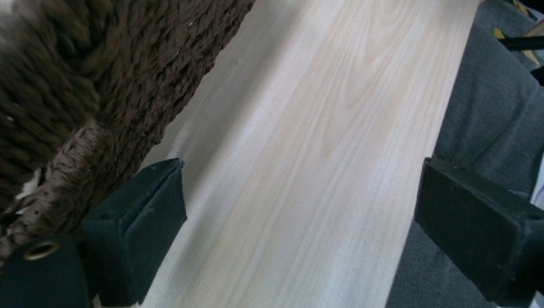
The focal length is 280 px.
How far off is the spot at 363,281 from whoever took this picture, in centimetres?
16.3 centimetres
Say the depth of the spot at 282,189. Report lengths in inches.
6.5 inches
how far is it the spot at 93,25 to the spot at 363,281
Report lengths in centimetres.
17.3 centimetres
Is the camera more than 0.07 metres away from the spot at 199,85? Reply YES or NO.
YES
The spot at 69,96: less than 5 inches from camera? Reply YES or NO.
YES
